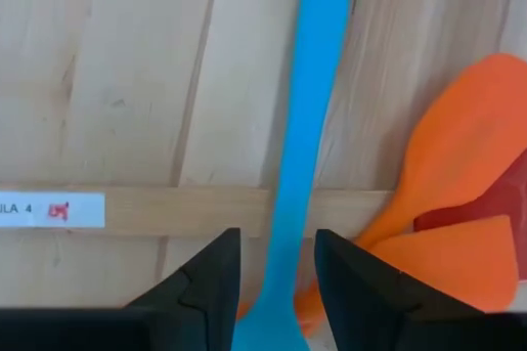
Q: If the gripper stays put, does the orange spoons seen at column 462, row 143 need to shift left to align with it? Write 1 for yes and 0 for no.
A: 1
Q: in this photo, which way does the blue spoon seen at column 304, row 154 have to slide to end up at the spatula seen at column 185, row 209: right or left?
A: left
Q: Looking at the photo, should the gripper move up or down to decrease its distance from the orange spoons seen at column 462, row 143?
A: up
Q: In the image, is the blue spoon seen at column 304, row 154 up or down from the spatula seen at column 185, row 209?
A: up
